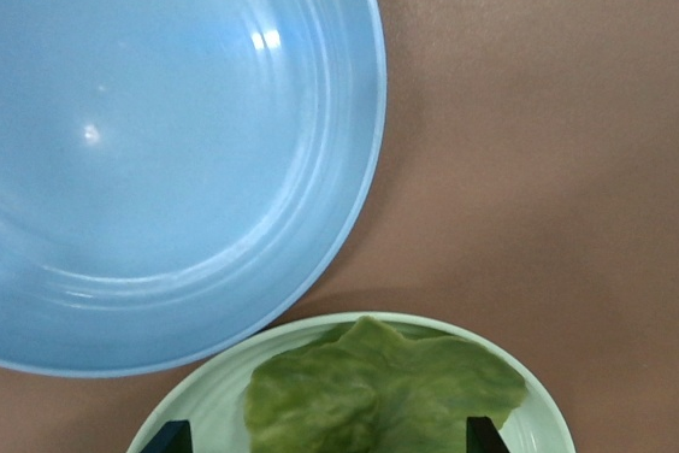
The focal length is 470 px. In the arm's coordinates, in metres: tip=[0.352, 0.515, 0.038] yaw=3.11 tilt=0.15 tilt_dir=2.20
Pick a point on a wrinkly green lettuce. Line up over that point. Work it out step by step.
Wrinkly green lettuce: pixel (365, 410)
Where the gripper would land: (328, 381)
Gap right in the picture ≈ 0.015 m
Gap up in the picture ≈ -0.016 m
Picture right, in the arm's axes = (cos(yaw), sin(yaw)) = (cos(3.11), sin(3.11)) = (-1.000, 0.032)
Picture up, in the arm's axes = (-sin(yaw), cos(yaw)) = (-0.032, -1.000)
Move = gap right × picture right + gap up × picture up = 0.015 × (-1.000, 0.032) + (-0.016) × (-0.032, -1.000) = (-0.014, 0.016) m
New position = tip + move = (0.352, 0.515) + (-0.014, 0.016) = (0.338, 0.531) m
Length of the move = √((-0.014)² + 0.016²) = 0.021 m
Lined up to begin with (within 0.02 m)? 0.021 ≥ 0.02, so no
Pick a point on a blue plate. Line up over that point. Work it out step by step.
Blue plate: pixel (178, 117)
Where the gripper would land: (328, 381)
Gap right in the picture ≈ -0.051 m
Gap up in the picture ≈ 0.105 m
Picture right, in the arm's axes = (cos(yaw), sin(yaw)) = (cos(3.11), sin(3.11)) = (-1.000, 0.032)
Picture up, in the arm's axes = (-sin(yaw), cos(yaw)) = (-0.032, -1.000)
Move = gap right × picture right + gap up × picture up = -0.051 × (-1.000, 0.032) + 0.105 × (-0.032, -1.000) = (0.048, -0.107) m
New position = tip + move = (0.352, 0.515) + (0.048, -0.107) = (0.400, 0.408) m
Length of the move = √(0.048² + (-0.107)²) = 0.117 m
Lined up to begin with (within 0.02 m)? 0.117 ≥ 0.02, so no
